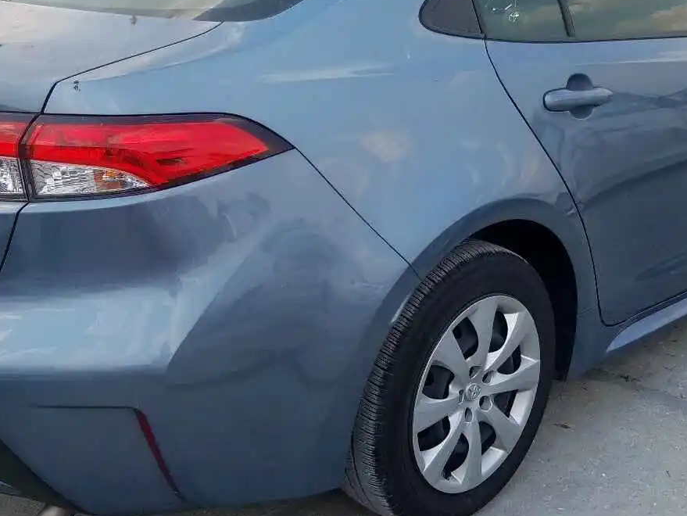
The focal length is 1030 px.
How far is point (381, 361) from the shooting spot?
2.27 meters

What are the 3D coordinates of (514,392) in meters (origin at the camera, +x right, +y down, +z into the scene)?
(0.45, 0.35, 2.70)

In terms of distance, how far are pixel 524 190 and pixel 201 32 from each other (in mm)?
867

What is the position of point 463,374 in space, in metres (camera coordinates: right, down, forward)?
(0.29, 0.28, 2.47)

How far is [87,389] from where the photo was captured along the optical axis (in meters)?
1.94

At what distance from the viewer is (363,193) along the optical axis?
2138 mm

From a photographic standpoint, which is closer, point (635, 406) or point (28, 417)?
point (28, 417)

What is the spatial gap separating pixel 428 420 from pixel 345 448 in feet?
0.82

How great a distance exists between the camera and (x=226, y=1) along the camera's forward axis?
2.23 meters

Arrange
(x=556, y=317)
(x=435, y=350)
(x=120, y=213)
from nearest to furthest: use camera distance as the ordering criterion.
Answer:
(x=120, y=213) → (x=435, y=350) → (x=556, y=317)

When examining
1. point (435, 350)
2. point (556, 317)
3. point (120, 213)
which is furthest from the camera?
point (556, 317)

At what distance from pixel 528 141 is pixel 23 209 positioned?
121cm

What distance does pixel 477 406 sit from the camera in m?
2.55

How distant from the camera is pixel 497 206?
7.87ft

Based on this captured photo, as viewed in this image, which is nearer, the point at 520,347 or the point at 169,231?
the point at 169,231

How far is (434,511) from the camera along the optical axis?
2.53 meters

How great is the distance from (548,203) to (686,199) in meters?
0.73

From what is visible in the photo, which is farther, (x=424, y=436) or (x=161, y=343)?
(x=424, y=436)

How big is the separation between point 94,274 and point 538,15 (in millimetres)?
1383

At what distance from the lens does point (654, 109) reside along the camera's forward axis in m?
2.88

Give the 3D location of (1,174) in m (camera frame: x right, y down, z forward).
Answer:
(-0.64, -0.16, 1.92)

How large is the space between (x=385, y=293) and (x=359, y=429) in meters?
0.35

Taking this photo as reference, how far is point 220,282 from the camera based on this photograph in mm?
1961
